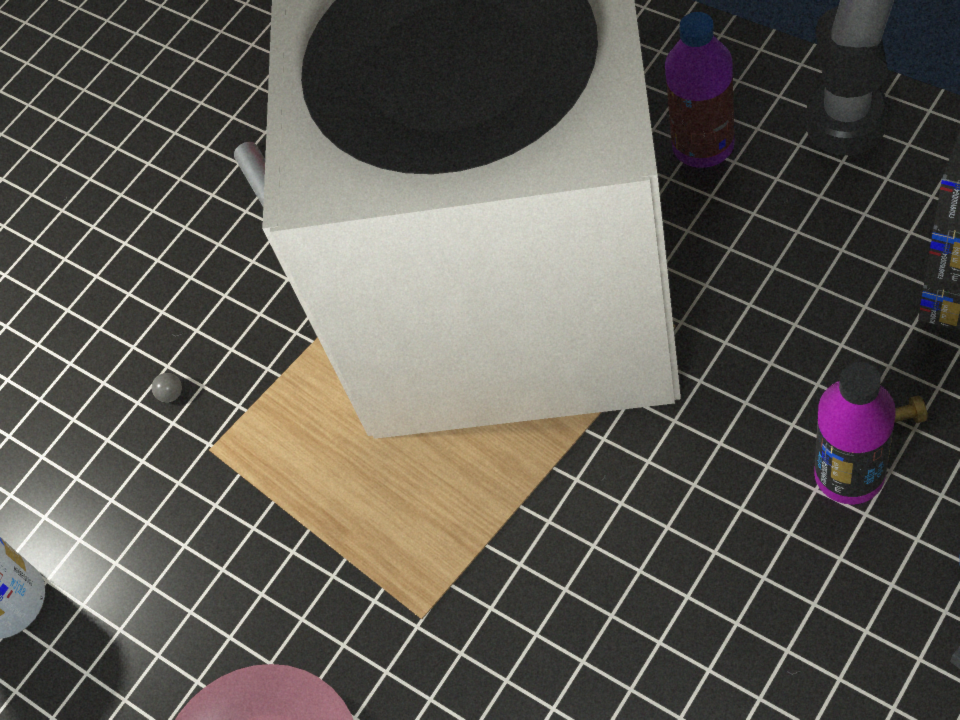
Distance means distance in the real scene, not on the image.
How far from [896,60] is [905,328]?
43.73 inches

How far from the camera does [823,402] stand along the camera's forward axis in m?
1.15

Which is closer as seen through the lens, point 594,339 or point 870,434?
point 870,434

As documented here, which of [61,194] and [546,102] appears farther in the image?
[61,194]

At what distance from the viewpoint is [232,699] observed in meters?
1.22

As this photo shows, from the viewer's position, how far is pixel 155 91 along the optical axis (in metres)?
1.61

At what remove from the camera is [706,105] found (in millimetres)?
1352

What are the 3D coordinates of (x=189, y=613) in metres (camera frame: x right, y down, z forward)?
(-0.255, 0.223, 1.283)

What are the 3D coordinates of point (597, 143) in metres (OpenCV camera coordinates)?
(0.084, -0.155, 1.048)

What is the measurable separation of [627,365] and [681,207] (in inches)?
9.36

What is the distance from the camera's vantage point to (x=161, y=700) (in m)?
1.25

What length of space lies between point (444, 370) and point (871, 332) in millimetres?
389

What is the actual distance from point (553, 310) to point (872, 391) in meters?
0.25

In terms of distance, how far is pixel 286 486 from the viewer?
1.33m

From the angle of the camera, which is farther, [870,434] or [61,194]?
[61,194]

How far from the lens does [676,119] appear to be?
1387 millimetres

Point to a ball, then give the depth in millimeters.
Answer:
[166, 387], 1377 millimeters

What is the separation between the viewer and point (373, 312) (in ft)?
3.79
